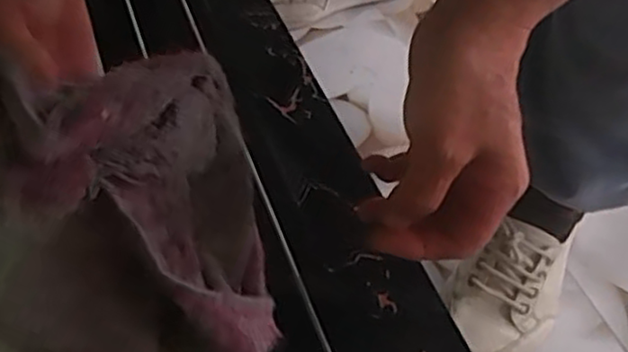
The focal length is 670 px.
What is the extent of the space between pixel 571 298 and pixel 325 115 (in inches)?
12.33

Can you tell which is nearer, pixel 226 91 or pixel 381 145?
pixel 226 91

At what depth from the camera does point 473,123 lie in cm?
31.9

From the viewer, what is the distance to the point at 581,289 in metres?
0.715

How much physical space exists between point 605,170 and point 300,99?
0.260 meters

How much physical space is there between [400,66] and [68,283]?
2.112ft

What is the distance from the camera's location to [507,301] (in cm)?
65.2

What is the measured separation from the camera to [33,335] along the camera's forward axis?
0.323 m

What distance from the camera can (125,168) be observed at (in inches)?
12.67

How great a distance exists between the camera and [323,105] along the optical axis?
61.8 centimetres

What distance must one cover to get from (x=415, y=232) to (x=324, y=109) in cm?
27.2

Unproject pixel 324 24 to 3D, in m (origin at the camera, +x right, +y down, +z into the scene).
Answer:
(0.013, -0.218, 0.947)

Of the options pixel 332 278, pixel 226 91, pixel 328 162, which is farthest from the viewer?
pixel 328 162

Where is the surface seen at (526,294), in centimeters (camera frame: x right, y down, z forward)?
(19.0, 10.6, 65.1)

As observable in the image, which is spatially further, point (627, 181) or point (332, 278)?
point (627, 181)

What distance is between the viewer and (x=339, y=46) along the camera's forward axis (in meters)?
0.935

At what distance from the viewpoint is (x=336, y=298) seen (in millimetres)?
504

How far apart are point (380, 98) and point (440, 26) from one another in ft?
1.725

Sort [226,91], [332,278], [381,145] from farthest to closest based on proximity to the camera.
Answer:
[381,145] > [332,278] > [226,91]

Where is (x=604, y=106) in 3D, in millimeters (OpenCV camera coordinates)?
(223, -56, 552)

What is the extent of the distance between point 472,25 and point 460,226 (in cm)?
9.9

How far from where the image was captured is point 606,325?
69.9 centimetres
